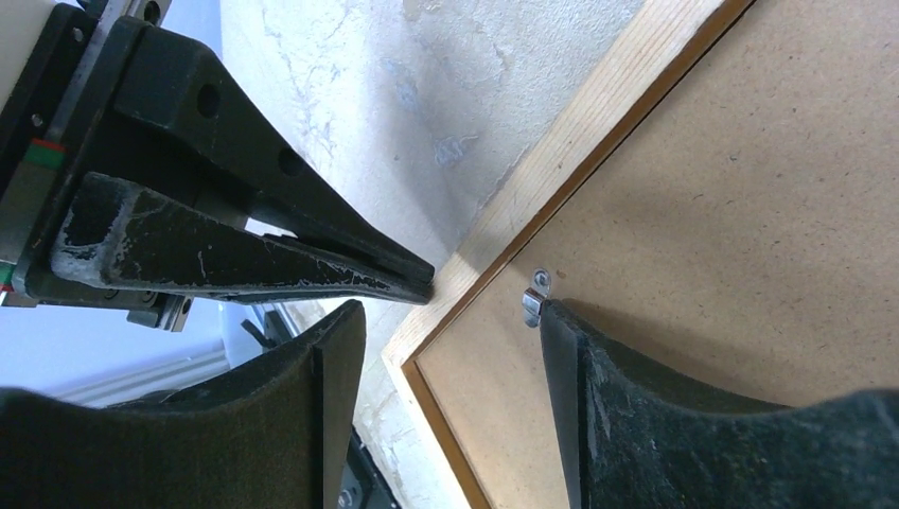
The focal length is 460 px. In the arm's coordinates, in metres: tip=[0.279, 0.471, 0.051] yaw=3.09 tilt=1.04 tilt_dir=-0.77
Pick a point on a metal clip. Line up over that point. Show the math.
Metal clip: pixel (538, 292)
Where the gripper would land: (514, 290)
Gap right in the picture ≈ 0.011 m
Gap up in the picture ≈ 0.003 m
Picture right, in the arm's axes = (cos(yaw), sin(yaw)) = (cos(3.09), sin(3.09)) = (-0.999, 0.052)
Picture up, in the arm's axes = (-sin(yaw), cos(yaw)) = (-0.052, -0.999)
Move = gap right · picture right + gap up · picture up = 0.011 · (-0.999, 0.052) + 0.003 · (-0.052, -0.999) = (-0.011, -0.002) m
Goal = tip + move = (0.279, 0.471) + (-0.011, -0.002) = (0.268, 0.469) m
Distance to move = √((-0.011)² + (-0.002)²) = 0.011 m
Lined up already (within 0.02 m)? 0.011 < 0.02, so yes
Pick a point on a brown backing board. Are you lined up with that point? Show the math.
Brown backing board: pixel (719, 246)
Where the gripper would land: (514, 290)
Gap right in the picture ≈ 0.066 m
Gap up in the picture ≈ 0.029 m
Picture right, in the arm's axes = (cos(yaw), sin(yaw)) = (cos(3.09), sin(3.09)) = (-0.999, 0.052)
Picture up, in the arm's axes = (-sin(yaw), cos(yaw)) = (-0.052, -0.999)
Move = gap right · picture right + gap up · picture up = 0.066 · (-0.999, 0.052) + 0.029 · (-0.052, -0.999) = (-0.067, -0.026) m
Goal = tip + move = (0.279, 0.471) + (-0.067, -0.026) = (0.212, 0.445) m
Distance to move = √((-0.067)² + (-0.026)²) = 0.072 m
Lined up (within 0.02 m)? 0.072 ≥ 0.02, so no
